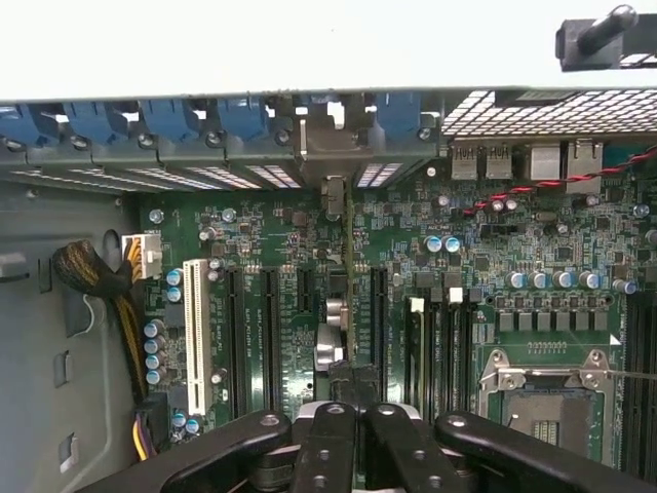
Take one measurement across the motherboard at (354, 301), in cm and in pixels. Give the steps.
Actual span ≈ 27.0 cm
Edge pixels: (146, 291), (626, 316)
Apparent span = √((626 - 146)² + (316 - 291)²) = 481 px
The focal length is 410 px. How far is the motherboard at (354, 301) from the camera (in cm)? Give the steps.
Depth = focal length × actual span / apparent span = 410 × 27.0 / 481 = 23.0 cm
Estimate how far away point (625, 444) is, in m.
0.23
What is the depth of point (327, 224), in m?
0.23
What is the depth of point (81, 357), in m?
0.19
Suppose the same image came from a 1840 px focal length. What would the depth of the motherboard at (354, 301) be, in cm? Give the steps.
Depth = focal length × actual span / apparent span = 1840 × 27.0 / 481 = 103.3 cm
